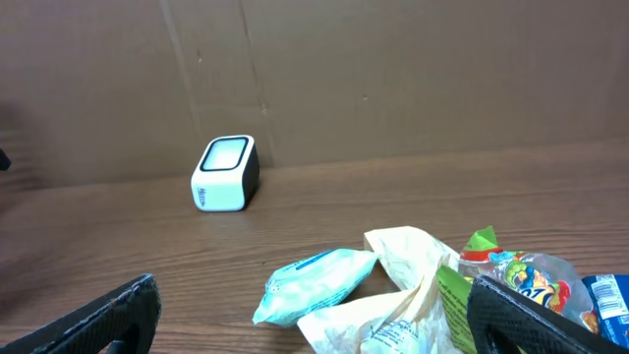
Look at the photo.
**Question:** Along the approach axis, how far is the packet at 309,285 ahead of the jaws?
**Answer:** Approx. 147 mm.

**Question:** For the next grasp on the small printed code at 612,306, shift left or shift right?
**Answer:** Right.

**Question:** For the tool to point directly at the small printed code at 612,306, does it move up or down in the camera picture?
**Answer:** Down.

**Question:** Does the TCP fall short of the small printed code at 612,306 after 51 mm along its heading? True or false?
**Answer:** True.

